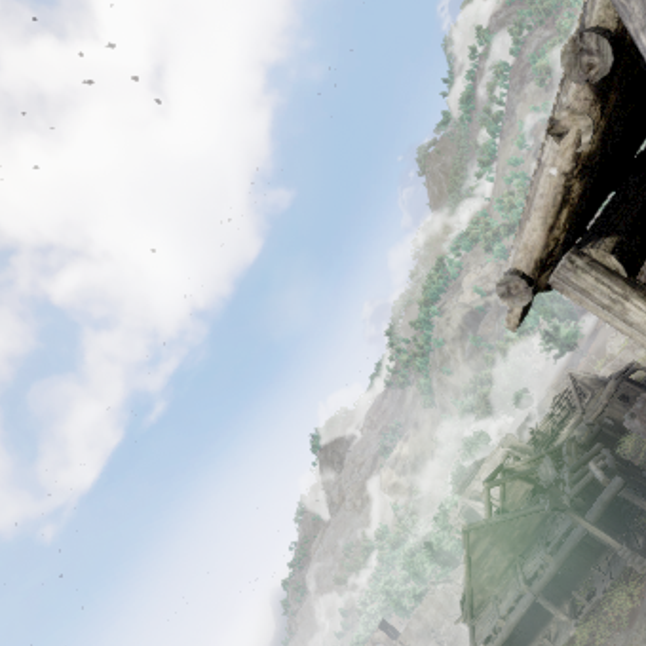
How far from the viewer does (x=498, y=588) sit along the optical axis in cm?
3125

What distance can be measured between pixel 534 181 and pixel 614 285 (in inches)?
40.3

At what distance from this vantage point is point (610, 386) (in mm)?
50791

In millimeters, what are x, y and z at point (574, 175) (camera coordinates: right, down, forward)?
(1843, -1055, 4435)

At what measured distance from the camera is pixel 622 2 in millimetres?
3265

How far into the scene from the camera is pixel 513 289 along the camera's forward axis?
5.05m

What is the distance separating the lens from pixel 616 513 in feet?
102

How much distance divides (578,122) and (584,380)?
185ft

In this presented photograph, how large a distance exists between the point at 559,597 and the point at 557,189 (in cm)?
3097

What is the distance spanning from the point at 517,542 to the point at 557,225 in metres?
30.5

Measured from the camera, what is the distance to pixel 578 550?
98.0ft

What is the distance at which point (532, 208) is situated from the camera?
187 inches

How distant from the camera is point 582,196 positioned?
15.0ft

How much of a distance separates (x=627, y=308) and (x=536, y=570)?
1184 inches

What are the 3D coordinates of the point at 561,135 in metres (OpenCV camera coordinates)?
(1.70, -1.31, 4.34)

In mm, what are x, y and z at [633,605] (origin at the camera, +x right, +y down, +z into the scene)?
(12572, 11406, 23556)

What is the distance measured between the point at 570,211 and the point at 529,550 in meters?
30.4

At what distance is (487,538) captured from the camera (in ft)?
104
